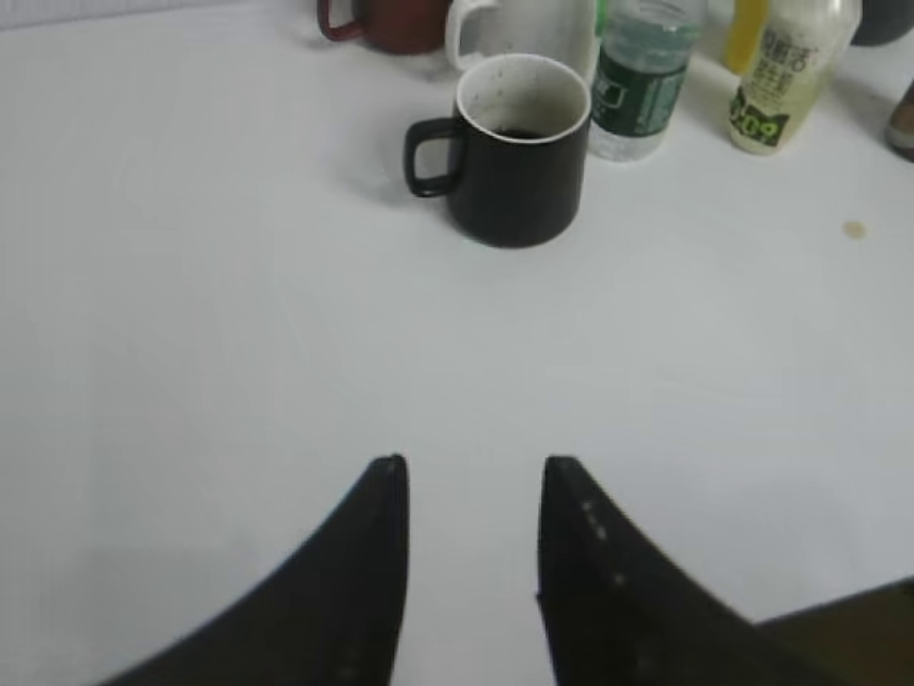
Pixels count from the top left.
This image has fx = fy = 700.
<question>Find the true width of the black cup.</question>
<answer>Maybe 0.108 m.</answer>
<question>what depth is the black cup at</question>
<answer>That's 0.395 m.</answer>
